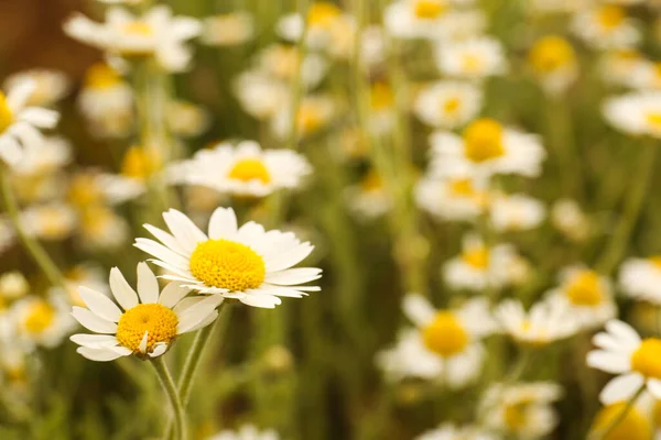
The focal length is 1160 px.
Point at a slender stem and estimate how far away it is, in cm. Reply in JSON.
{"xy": [630, 209], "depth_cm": 30.1}
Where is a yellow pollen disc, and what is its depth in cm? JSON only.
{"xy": [227, 265], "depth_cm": 17.1}
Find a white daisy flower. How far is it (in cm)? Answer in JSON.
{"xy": [233, 259], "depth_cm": 17.3}
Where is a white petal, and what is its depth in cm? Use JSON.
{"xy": [93, 321], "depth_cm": 16.9}
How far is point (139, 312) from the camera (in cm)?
16.9
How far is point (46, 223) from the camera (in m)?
0.335
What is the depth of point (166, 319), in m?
0.167
